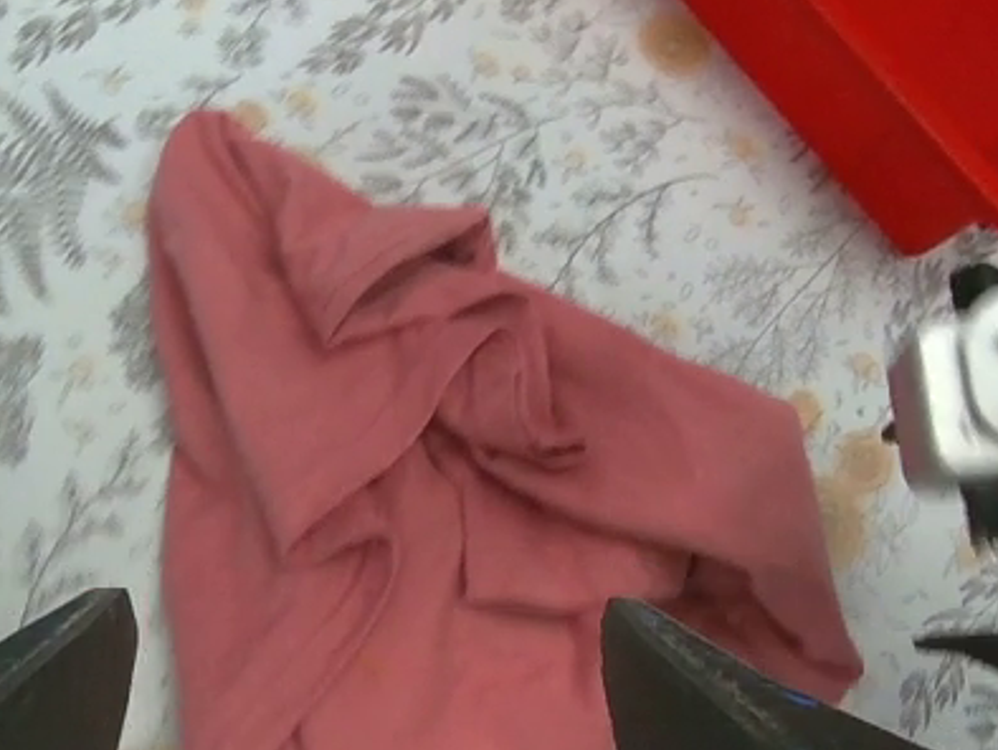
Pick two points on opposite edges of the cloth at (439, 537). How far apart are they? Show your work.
Actual size: about 26.6 cm
Opposite edges: (165, 548), (818, 524)
Size in pixels = sqrt((818 - 165)^2 + (548 - 524)^2) = 653 px
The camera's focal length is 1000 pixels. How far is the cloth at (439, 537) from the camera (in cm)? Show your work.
Distance = focal length * actual size / size in pixels = 1000 * 26.6 / 653 = 40.7 cm
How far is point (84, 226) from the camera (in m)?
0.449
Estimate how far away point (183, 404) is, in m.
0.417
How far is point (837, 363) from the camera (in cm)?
49.6
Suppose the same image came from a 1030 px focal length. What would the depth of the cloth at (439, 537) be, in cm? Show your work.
Distance = focal length * actual size / size in pixels = 1030 * 26.6 / 653 = 42.0 cm
